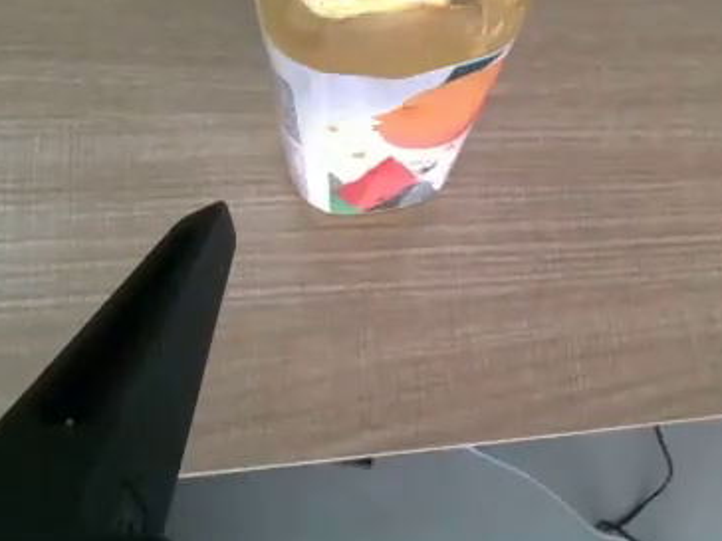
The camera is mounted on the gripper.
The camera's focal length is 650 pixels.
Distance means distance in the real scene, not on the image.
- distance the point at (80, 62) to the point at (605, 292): 23.8 cm.
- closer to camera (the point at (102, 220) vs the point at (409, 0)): The point at (409, 0).
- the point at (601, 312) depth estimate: 27.4 cm.
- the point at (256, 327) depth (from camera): 26.0 cm.
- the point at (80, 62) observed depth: 27.2 cm.
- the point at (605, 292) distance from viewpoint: 27.6 cm.
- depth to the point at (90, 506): 7.1 cm.
